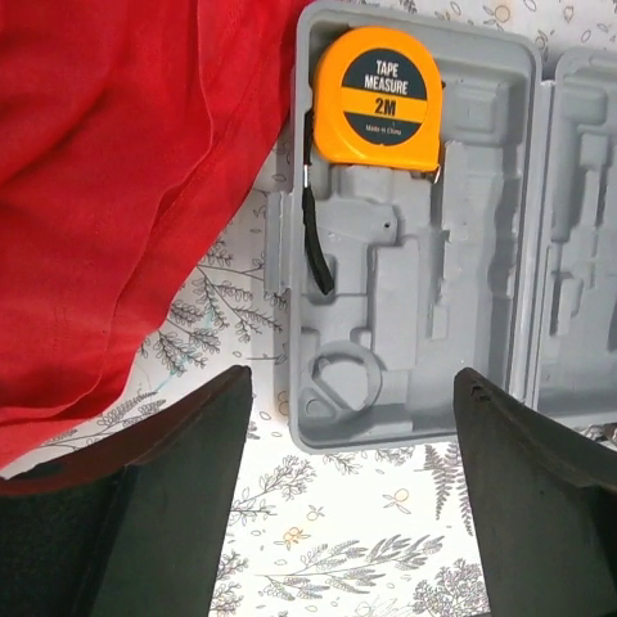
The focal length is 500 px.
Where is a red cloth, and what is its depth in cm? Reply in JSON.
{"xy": [116, 122], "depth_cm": 19.4}
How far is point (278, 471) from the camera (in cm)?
26.0
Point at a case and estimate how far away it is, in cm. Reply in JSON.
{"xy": [544, 269], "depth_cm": 26.5}
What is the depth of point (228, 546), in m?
0.26
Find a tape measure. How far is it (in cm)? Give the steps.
Position in the image: (378, 84)
Endpoints: (373, 164), (382, 27)
Size in the image = √((382 - 373)² + (164 - 27)²) = 137 px
True size ≈ 5.7 cm
Distance = focal length · true size / size in the image = 500 · 5.7 / 137 = 20.8 cm
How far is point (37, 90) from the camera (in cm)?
18.0
